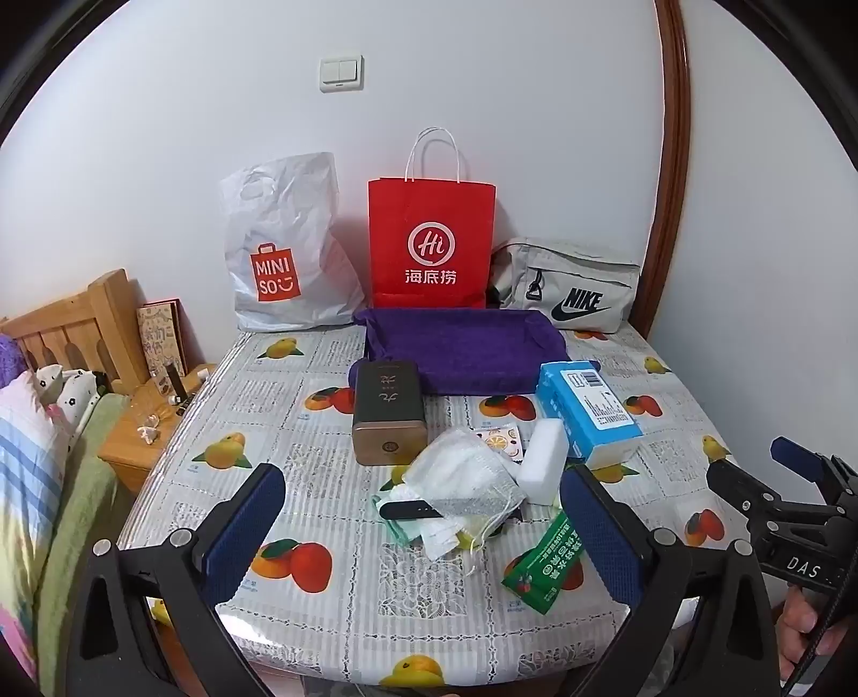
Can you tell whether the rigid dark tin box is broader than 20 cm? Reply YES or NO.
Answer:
NO
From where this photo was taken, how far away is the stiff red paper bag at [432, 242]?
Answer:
about 56.5 cm
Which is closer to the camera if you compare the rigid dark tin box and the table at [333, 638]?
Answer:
the table
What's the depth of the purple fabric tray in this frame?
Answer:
about 57.2 cm
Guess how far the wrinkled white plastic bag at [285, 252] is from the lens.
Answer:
about 47.6 cm
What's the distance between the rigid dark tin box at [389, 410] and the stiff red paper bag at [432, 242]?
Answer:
about 35.3 cm
